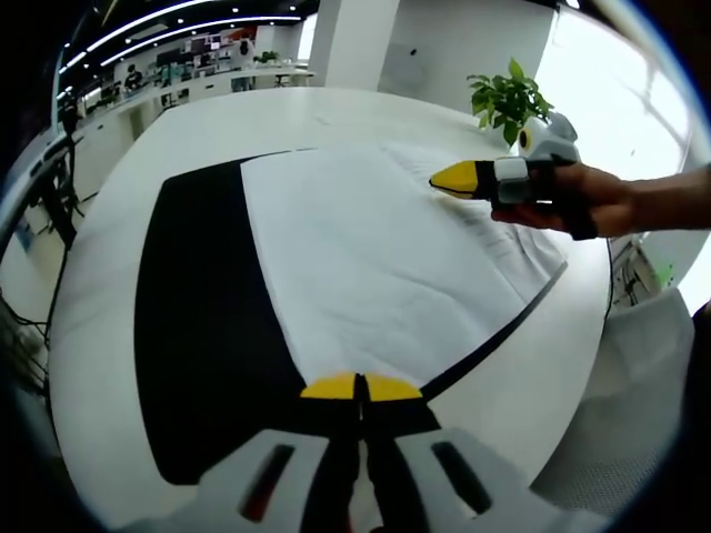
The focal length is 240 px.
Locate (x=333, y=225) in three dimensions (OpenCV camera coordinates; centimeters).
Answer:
(-2.0, -3.5, 19.5)

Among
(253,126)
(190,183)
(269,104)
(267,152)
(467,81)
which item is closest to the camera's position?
(190,183)

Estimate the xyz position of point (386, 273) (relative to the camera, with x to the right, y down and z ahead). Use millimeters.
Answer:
(21, 5, 171)

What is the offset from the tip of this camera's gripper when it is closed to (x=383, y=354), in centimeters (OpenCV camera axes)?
(1.2, -0.6, 1.6)

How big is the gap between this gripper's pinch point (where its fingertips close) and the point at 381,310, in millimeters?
48

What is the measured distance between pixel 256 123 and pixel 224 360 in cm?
43.5

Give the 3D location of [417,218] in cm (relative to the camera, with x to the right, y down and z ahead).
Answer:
(5.8, -4.7, 21.9)

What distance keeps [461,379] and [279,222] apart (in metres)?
0.185

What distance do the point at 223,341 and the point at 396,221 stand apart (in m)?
0.171

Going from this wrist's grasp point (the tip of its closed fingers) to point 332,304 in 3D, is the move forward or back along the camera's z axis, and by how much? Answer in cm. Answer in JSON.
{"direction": "forward", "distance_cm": 3.2}

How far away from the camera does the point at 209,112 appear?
432 mm

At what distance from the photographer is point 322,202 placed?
0.214 metres

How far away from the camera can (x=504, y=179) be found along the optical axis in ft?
0.551

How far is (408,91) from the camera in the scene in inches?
97.56

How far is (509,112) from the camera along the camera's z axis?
57.4cm

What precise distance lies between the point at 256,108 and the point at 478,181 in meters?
0.562

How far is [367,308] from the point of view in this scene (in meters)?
0.150

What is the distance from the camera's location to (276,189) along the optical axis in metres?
0.220

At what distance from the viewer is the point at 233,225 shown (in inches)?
7.11

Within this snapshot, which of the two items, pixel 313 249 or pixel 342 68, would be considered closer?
pixel 313 249

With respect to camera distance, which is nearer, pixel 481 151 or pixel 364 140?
pixel 364 140

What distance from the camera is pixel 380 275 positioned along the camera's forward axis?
0.168 metres

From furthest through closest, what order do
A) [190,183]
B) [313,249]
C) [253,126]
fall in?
1. [253,126]
2. [190,183]
3. [313,249]

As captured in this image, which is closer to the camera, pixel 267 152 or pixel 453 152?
pixel 267 152

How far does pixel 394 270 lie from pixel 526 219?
15.3 cm

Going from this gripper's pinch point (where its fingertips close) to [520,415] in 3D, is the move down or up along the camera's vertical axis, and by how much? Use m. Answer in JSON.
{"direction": "down", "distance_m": 0.050}

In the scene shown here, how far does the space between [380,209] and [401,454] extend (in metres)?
0.202
